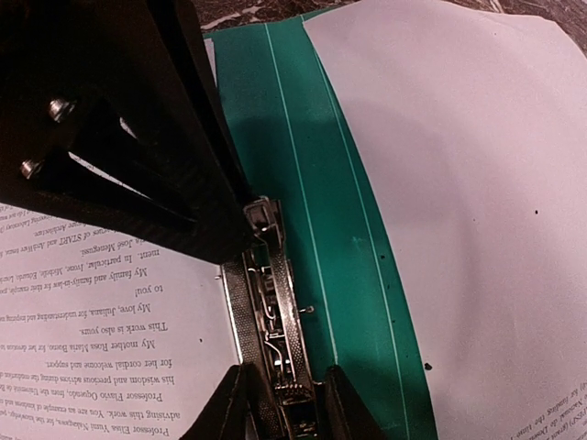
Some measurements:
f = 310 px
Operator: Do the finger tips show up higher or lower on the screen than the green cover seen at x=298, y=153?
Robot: lower
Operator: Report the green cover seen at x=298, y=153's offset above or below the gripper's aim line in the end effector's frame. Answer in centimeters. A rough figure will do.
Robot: up: 6 centimeters
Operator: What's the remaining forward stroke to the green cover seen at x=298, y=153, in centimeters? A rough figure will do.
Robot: 6 centimeters
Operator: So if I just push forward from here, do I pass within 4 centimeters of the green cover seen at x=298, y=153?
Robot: no
